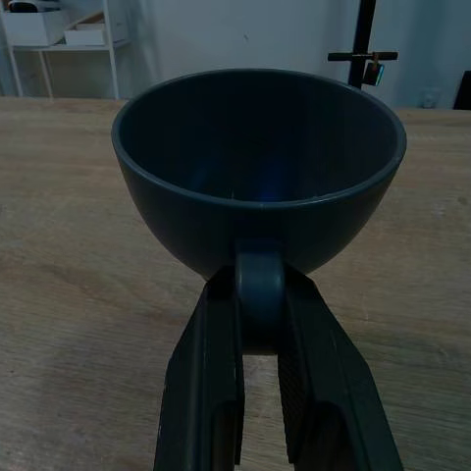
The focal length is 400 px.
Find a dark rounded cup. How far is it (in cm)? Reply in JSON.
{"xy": [280, 159], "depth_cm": 16.6}
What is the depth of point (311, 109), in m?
0.15
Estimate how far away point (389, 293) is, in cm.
20.4
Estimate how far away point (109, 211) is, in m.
0.29
